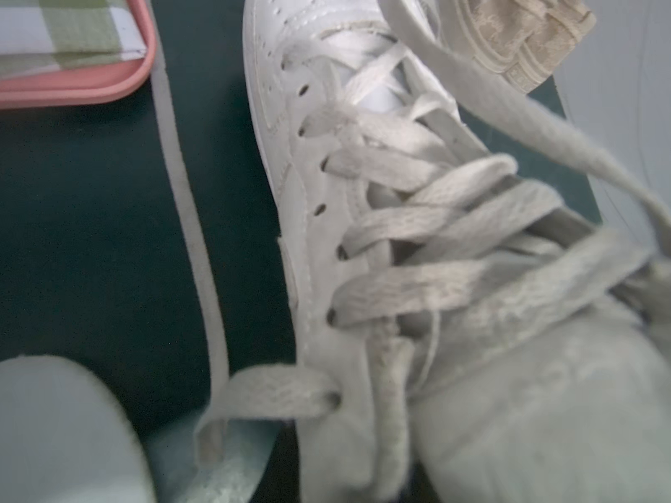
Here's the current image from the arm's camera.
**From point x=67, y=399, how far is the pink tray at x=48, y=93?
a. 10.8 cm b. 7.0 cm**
a.

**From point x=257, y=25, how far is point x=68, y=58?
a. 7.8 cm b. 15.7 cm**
a.

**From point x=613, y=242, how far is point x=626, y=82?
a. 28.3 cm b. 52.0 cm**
b.

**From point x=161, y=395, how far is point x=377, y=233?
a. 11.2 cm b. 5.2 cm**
a.

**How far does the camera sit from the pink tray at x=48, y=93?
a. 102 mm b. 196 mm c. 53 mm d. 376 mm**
a.

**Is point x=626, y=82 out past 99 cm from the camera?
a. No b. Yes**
a.

